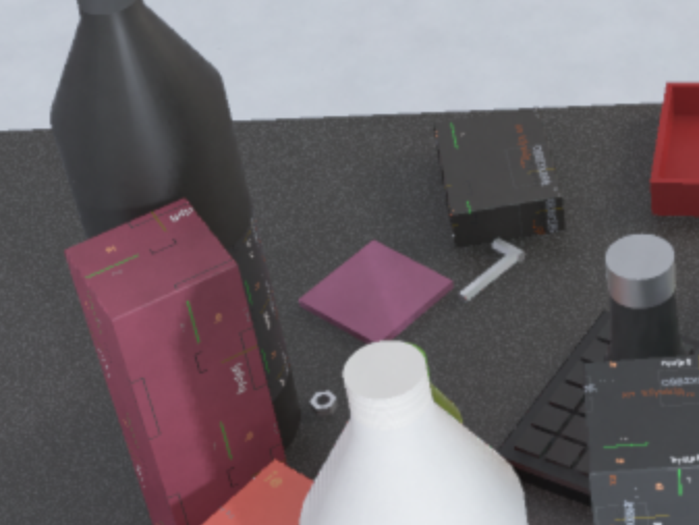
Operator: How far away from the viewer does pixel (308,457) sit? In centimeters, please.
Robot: Pixel (308,457) lies at roughly 112.2 cm from the camera.
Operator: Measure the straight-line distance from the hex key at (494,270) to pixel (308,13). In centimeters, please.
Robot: Measured point to point, the hex key at (494,270) and pixel (308,13) are 146.9 cm apart.
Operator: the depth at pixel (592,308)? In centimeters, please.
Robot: Looking through the camera, pixel (592,308) is about 117.9 cm away.
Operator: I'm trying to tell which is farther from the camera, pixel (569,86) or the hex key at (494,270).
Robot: Between pixel (569,86) and the hex key at (494,270), the object deeper in the scene is pixel (569,86).
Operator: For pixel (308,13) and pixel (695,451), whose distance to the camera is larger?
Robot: From the camera's viewpoint, the farther of pixel (308,13) and pixel (695,451) is pixel (308,13).
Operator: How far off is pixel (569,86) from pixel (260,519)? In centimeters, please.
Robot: The direct distance between pixel (260,519) and pixel (569,86) works out to 153.2 cm.
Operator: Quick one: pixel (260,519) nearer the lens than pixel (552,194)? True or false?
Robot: True.
